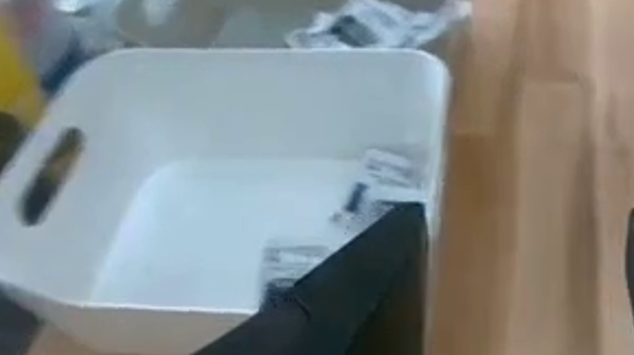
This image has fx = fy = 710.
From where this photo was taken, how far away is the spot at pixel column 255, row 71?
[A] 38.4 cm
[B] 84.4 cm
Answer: A
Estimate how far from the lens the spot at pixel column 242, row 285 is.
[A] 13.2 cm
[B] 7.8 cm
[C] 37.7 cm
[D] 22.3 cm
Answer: C
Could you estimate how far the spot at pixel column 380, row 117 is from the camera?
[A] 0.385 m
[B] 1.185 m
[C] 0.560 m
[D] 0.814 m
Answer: A
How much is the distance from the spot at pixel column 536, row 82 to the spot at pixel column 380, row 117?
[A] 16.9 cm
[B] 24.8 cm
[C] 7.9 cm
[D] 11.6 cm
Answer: D
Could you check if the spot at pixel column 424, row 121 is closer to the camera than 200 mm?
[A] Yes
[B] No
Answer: B
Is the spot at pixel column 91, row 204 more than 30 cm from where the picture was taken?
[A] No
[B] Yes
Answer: B
